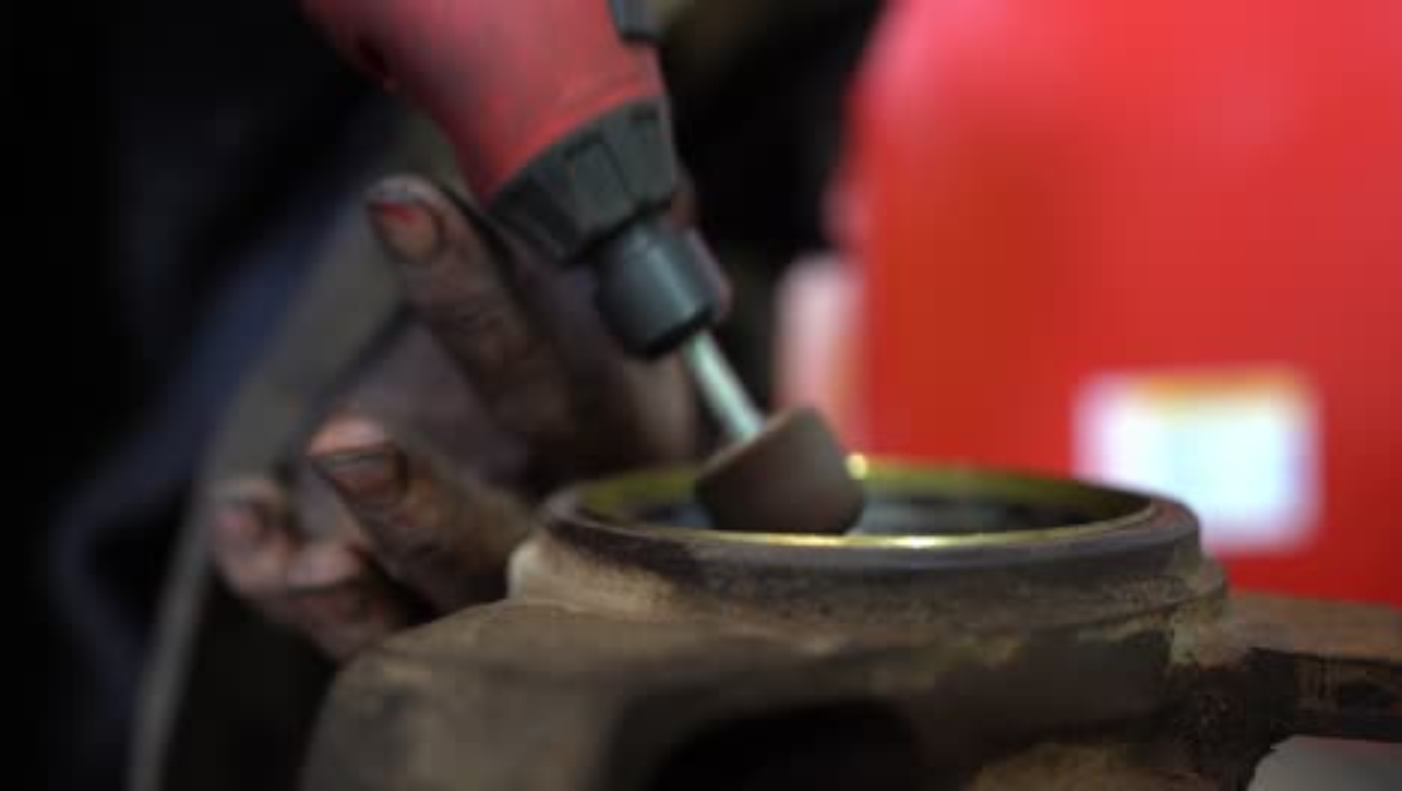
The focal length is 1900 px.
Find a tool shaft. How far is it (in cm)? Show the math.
Location: (723, 388)
Edges: (693, 337), (750, 435)
Span in the image = √((750 - 693)² + (435 - 337)²) = 113 px
Actual span ≈ 1.6 cm
Depth = focal length × actual span / span in the image = 1900 × 1.6 / 113 = 26.9 cm
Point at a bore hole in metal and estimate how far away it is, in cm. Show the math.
Location: (924, 513)
Edges: (642, 513), (1097, 513)
Span in the image = 1097 - 642 = 455 px
Actual span ≈ 6.8 cm
Depth = focal length × actual span / span in the image = 1900 × 6.8 / 455 = 28.4 cm
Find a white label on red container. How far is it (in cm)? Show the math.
Location: (1211, 447)
Edges: (1076, 402), (1319, 486)
Span in the image = √((1319 - 1076)² + (486 - 402)²) = 257 px
Actual span ≈ 5.6 cm
Depth = focal length × actual span / span in the image = 1900 × 5.6 / 257 = 41.4 cm
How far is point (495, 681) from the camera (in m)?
0.197
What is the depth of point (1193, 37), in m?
0.411
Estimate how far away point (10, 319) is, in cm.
38.1
